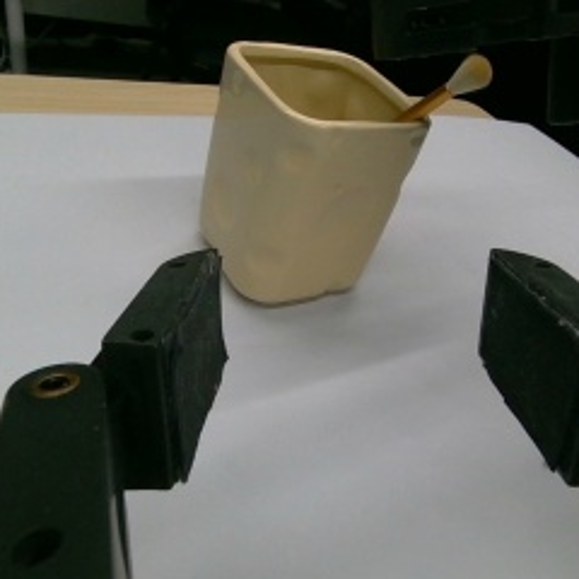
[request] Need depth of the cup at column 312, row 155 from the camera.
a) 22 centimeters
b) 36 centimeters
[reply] a) 22 centimeters
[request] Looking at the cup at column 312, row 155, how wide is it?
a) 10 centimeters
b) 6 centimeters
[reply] a) 10 centimeters
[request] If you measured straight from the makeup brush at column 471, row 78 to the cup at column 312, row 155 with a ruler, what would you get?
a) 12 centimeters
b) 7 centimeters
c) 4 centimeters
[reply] b) 7 centimeters
